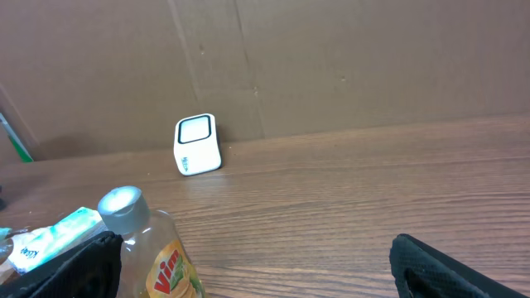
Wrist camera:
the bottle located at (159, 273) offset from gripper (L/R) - 8 cm left
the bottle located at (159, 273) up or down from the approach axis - down
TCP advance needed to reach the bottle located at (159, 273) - 8 cm
